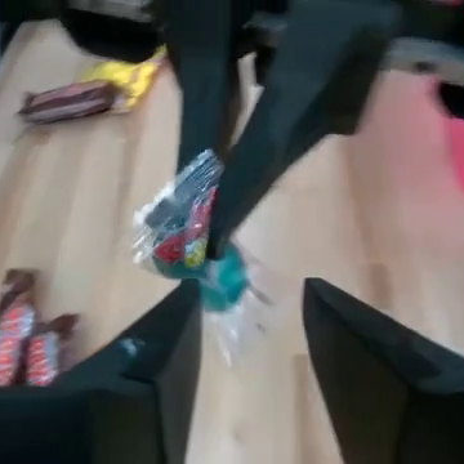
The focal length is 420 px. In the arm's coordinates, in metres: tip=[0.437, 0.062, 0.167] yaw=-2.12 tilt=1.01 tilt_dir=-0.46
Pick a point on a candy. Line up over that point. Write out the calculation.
Candy: pixel (188, 239)
Where the gripper would land: (279, 435)
Offset right in the picture ≈ -0.019 m
Offset up in the picture ≈ 0.018 m
Picture right, in the arm's axes = (cos(yaw), sin(yaw)) = (cos(-2.12), sin(-2.12)) = (-0.522, -0.853)
Picture up, in the arm's axes = (-sin(yaw), cos(yaw)) = (0.853, -0.522)
Move = offset right × picture right + offset up × picture up = -0.019 × (-0.522, -0.853) + 0.018 × (0.853, -0.522) = (0.025, 0.007) m
New position = tip + move = (0.437, 0.062) + (0.025, 0.007) = (0.462, 0.069) m
Length of the move = √(0.025² + 0.007²) = 0.026 m
Already lined up (within 0.02 m)? 0.026 ≥ 0.02, so no
